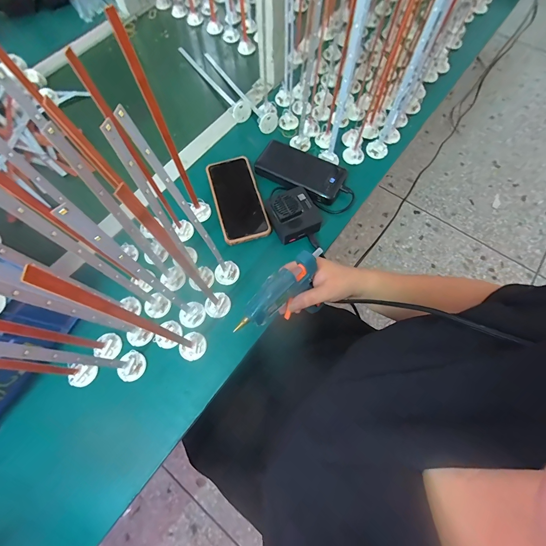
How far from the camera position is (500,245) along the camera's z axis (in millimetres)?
1259

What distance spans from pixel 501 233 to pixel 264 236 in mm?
1311

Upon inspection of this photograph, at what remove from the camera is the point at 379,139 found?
53.4 centimetres

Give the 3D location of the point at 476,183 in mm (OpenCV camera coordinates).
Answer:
(978, -435, 1376)

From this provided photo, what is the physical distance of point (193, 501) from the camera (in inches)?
37.88

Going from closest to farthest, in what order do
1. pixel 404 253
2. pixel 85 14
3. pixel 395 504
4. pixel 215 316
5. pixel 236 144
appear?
pixel 395 504 < pixel 215 316 < pixel 236 144 < pixel 85 14 < pixel 404 253

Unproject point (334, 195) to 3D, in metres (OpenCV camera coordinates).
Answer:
(0.107, -0.136, 0.494)

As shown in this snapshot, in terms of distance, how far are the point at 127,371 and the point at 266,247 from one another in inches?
10.75

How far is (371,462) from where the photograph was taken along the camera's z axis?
0.660 ft

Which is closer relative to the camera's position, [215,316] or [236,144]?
[215,316]

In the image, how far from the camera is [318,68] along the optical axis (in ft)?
1.99

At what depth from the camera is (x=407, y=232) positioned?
1285 mm

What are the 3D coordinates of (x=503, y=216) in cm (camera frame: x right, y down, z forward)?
(105.1, -26.0, 130.6)

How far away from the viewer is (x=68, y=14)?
707mm

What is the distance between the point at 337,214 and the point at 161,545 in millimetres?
1158

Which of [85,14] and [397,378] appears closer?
[397,378]

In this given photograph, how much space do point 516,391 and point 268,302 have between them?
230 millimetres

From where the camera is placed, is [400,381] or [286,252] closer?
[400,381]

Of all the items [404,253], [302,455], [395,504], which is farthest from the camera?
[404,253]

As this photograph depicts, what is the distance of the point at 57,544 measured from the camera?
0.37 meters

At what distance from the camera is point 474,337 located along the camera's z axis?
9.21 inches

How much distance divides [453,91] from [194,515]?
2.35 meters

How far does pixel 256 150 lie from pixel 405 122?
0.30m
